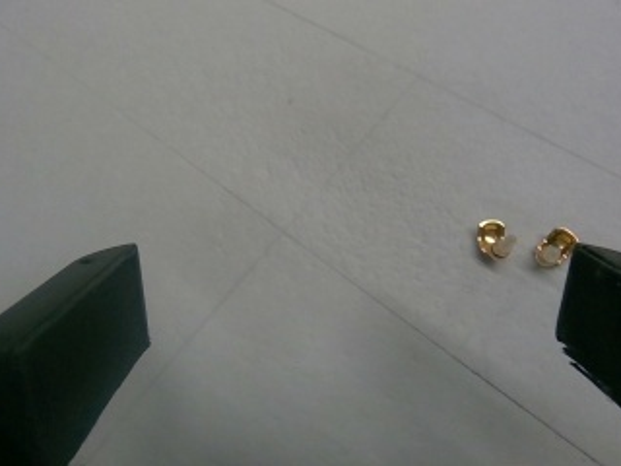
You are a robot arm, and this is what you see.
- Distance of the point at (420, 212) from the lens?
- ~161 mm
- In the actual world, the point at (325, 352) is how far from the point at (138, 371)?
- ~67 mm
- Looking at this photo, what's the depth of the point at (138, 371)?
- ~150 mm
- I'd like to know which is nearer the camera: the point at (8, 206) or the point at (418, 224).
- the point at (418, 224)
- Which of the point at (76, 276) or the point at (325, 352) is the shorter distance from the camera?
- the point at (76, 276)
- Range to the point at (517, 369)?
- ~137 mm
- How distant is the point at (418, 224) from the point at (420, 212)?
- ~5 mm
